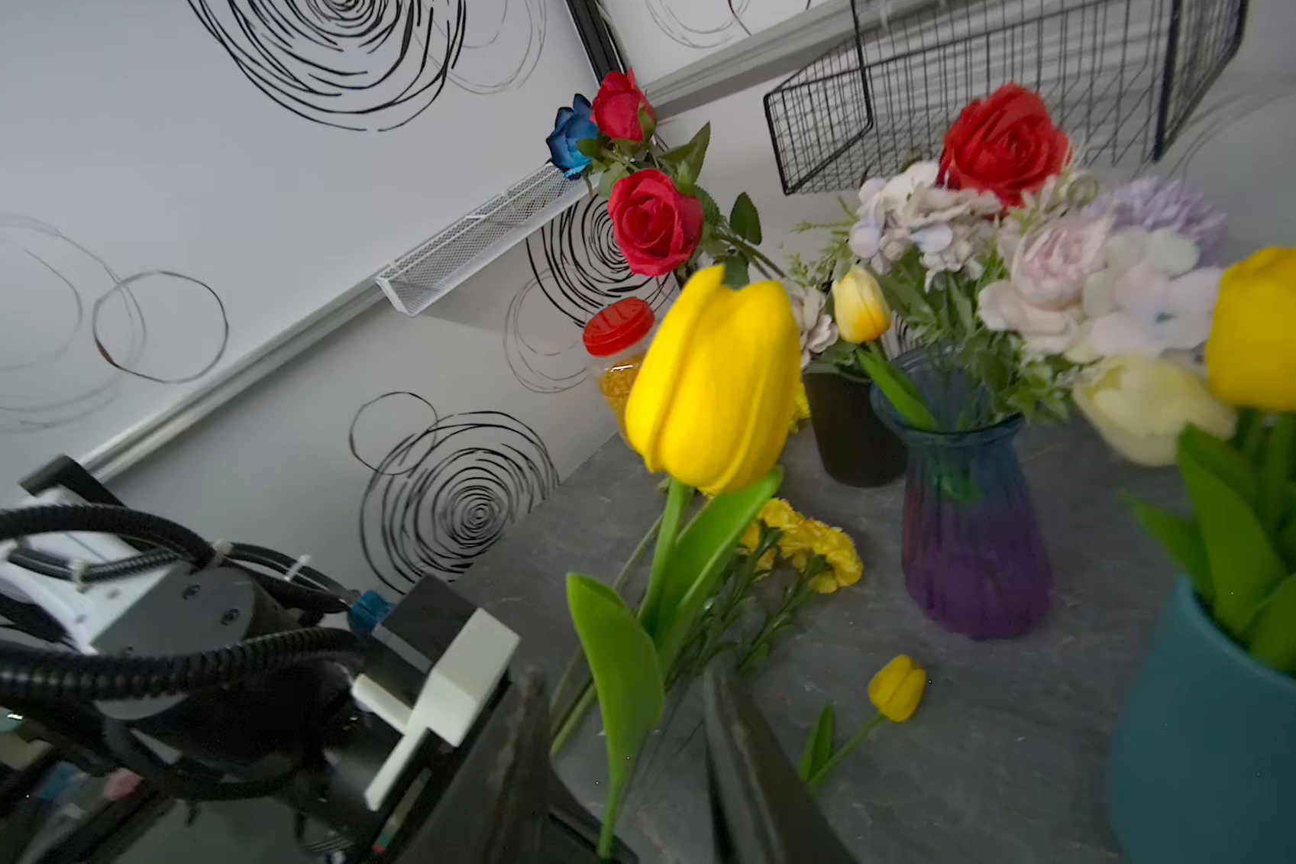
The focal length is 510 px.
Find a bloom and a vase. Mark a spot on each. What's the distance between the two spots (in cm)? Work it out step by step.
Bloom: pixel (710, 403), depth ≈ 10.3 cm
Vase: pixel (1209, 792), depth ≈ 22.7 cm
Gap in the image plane ≈ 29.1 cm
Depth gap = 22.7 - 10.3 = 12.4 cm
Distance = √(gap in the image plane² + depth gap²) = √(29.1² + 12.4²) = 31.6 cm
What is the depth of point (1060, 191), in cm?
29.2
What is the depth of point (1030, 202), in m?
0.292
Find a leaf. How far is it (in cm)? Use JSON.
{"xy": [745, 228], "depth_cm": 41.6}
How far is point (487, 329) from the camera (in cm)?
80.8
